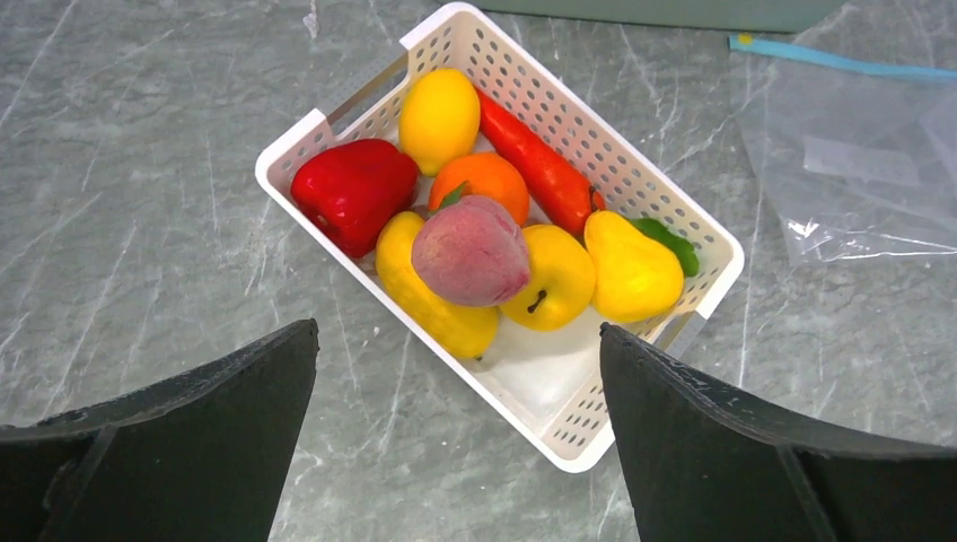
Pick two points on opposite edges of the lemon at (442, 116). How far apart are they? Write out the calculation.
True span ≈ 7.3 cm
Edges: (399, 144), (477, 94)
Apparent span = √((477 − 399)² + (144 − 94)²) = 93 px
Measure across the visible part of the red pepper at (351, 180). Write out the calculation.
True span ≈ 6.5 cm
Edges: (322, 152), (389, 217)
Apparent span = √((389 − 322)² + (217 − 152)²) = 93 px
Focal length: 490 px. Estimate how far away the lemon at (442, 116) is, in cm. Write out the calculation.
Distance = focal length × true span ÷ apparent span = 490 × 7.3 ÷ 93 = 38.5 cm
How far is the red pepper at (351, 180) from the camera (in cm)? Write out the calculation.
Distance = focal length × true span ÷ apparent span = 490 × 6.5 ÷ 93 = 34.2 cm
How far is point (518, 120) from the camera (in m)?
0.412
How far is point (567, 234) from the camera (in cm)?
34.9
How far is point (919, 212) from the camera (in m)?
0.485
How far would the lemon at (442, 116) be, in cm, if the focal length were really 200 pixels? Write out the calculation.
Distance = focal length × true span ÷ apparent span = 200 × 7.3 ÷ 93 = 15.7 cm
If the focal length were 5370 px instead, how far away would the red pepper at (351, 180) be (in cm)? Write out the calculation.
Distance = focal length × true span ÷ apparent span = 5370 × 6.5 ÷ 93 = 375.3 cm
